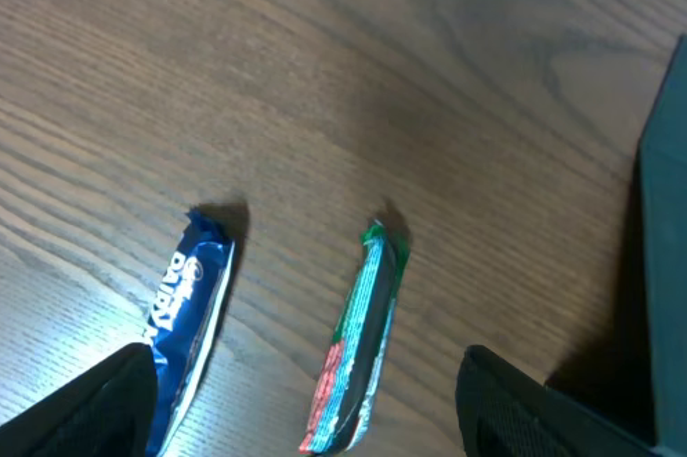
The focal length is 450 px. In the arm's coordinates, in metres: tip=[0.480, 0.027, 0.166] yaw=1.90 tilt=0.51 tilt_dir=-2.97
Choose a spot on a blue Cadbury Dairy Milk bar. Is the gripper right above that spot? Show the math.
Blue Cadbury Dairy Milk bar: at (187, 303)
Spot straight below the gripper: (275, 278)
Error right in the picture: about -0.048 m
Error up in the picture: about -0.010 m
Picture right, in the arm's axes = (cos(yaw), sin(yaw)) = (cos(1.90), sin(1.90)) = (-0.323, 0.946)
Picture up, in the arm's axes = (-sin(yaw), cos(yaw)) = (-0.946, -0.323)
Move = error right * picture right + error up * picture up = -0.048 * (-0.323, 0.946) + (-0.010) * (-0.946, -0.323) = (0.025, -0.042) m
New position = tip + move = (0.480, 0.027) + (0.025, -0.042) = (0.505, -0.015) m
Distance to move = sqrt(0.025^2 + (-0.042)^2) = 0.049 m
Lined up (within 0.02 m)? 0.049 >= 0.02, so no
